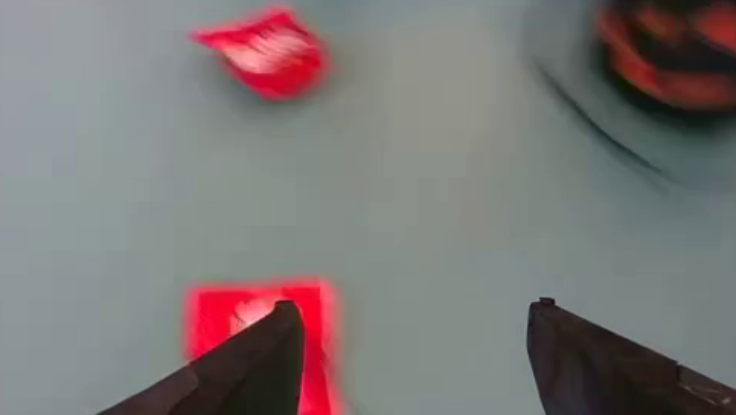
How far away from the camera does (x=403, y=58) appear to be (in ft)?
1.233

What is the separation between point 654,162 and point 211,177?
1.001 feet

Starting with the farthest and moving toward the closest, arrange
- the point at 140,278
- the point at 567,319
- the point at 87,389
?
1. the point at 140,278
2. the point at 87,389
3. the point at 567,319

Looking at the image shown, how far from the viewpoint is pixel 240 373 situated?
71mm

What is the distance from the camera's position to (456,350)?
261 mm

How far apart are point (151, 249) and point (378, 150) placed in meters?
0.151

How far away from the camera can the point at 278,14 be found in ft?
1.105

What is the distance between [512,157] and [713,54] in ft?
0.435

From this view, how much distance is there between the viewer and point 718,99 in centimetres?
32.0

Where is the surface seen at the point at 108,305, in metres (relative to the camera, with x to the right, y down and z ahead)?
(-0.134, 0.051, 0.252)

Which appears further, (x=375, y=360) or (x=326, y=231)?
(x=326, y=231)

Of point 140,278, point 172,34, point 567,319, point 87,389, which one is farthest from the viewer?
point 172,34

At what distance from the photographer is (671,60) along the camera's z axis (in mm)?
320

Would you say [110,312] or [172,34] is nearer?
[110,312]

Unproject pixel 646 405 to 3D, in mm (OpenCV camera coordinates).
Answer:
(38, 27, 65)

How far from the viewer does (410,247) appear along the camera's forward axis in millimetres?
292

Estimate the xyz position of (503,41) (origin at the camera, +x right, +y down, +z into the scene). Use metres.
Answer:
(0.109, -0.132, 0.402)

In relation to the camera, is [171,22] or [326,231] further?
[171,22]

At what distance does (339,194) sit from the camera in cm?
30.6

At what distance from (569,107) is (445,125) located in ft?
0.333

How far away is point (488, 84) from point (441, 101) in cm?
4.4

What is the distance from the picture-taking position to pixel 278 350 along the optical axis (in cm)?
8.3

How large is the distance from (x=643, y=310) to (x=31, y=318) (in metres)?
0.336
